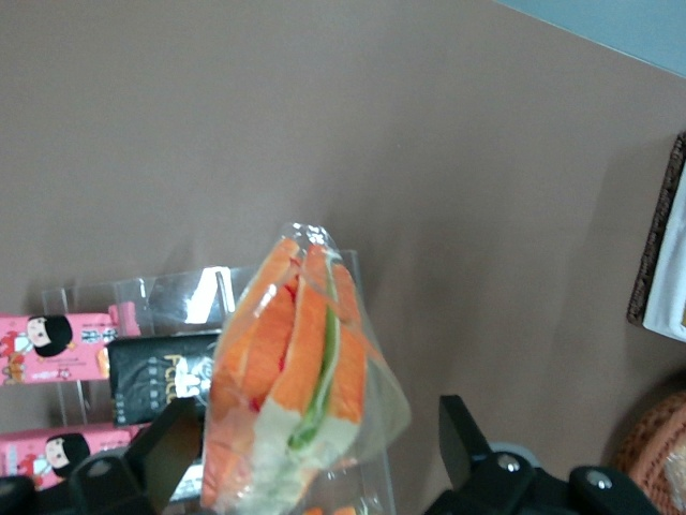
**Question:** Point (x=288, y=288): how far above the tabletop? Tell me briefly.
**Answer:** Its height is 211 mm.

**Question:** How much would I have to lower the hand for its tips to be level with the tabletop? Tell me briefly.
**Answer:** The tips are 225 mm up.

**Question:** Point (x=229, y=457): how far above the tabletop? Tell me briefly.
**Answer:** It's 218 mm up.

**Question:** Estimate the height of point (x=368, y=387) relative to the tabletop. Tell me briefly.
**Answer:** It's 251 mm up.

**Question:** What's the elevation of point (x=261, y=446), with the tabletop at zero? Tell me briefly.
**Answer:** Its height is 232 mm.

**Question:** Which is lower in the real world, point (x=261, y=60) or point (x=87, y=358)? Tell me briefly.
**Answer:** Point (x=261, y=60) is lower.

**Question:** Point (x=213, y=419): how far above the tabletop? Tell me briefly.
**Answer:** Its height is 227 mm.

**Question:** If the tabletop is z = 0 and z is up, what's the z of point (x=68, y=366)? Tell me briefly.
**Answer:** Its height is 67 mm.

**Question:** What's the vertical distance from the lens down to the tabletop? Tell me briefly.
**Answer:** The camera is at 379 mm.

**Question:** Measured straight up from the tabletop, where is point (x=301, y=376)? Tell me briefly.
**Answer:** It's 249 mm up.

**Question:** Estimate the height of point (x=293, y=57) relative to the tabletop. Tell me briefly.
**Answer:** Its height is 0 mm.

